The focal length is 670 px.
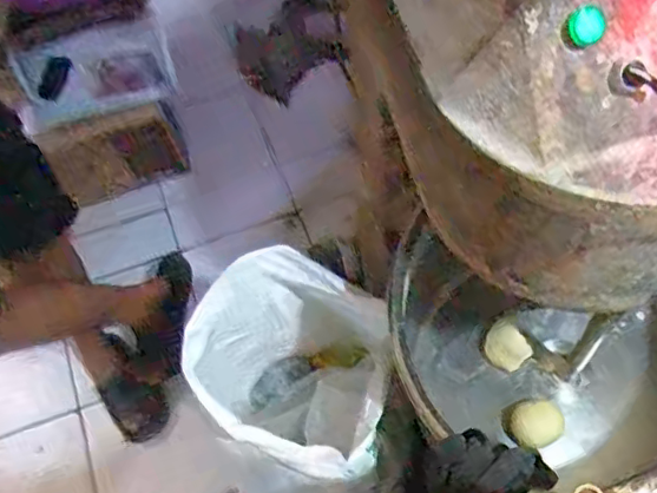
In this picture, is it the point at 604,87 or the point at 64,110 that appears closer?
the point at 604,87

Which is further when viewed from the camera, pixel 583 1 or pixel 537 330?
pixel 537 330

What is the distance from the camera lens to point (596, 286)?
665mm

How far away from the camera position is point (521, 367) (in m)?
1.05

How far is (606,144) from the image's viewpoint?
55.6cm

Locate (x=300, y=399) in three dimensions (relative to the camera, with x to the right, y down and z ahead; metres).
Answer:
(-0.045, 0.248, 1.085)

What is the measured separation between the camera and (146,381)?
157.8 cm

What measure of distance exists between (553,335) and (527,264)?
0.45m

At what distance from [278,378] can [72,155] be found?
2.956 feet

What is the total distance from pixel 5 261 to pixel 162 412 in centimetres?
48.9

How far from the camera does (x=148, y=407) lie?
1.58 meters

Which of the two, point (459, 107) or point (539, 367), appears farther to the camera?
point (539, 367)

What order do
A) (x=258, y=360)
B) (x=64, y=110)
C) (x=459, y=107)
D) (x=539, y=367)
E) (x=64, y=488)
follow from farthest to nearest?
(x=64, y=110) > (x=64, y=488) > (x=258, y=360) > (x=539, y=367) > (x=459, y=107)

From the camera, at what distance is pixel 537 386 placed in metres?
1.04

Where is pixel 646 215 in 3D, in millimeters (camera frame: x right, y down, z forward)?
(265, -27, 536)

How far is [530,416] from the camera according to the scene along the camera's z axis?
978 millimetres

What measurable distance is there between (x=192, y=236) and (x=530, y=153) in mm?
1407

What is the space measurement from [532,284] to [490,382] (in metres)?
0.41

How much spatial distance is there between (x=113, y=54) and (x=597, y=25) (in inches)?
56.68

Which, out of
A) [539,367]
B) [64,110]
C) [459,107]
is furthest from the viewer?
[64,110]

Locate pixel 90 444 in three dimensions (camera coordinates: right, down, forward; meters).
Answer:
(-0.536, 0.452, 1.575)

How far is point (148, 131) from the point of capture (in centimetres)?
174.8

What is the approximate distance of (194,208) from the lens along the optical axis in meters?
1.85
